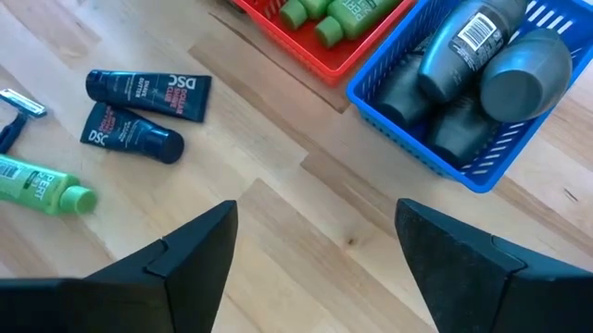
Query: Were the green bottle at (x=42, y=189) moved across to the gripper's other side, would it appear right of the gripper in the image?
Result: Yes.
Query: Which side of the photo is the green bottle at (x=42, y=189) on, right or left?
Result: Left.
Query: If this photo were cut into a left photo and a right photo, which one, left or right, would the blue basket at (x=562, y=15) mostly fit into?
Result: Right.
